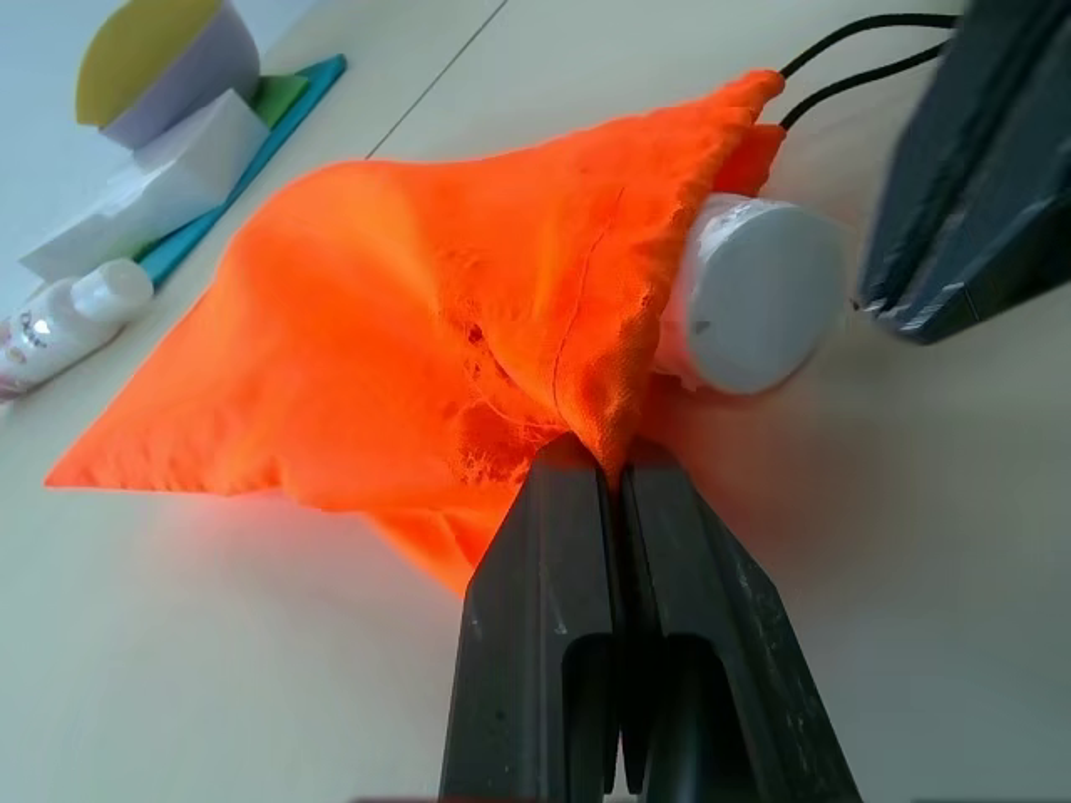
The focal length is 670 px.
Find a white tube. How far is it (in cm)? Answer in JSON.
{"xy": [758, 298], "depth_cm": 10.7}
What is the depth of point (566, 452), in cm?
8.5
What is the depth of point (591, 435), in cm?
8.9
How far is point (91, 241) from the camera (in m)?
0.453
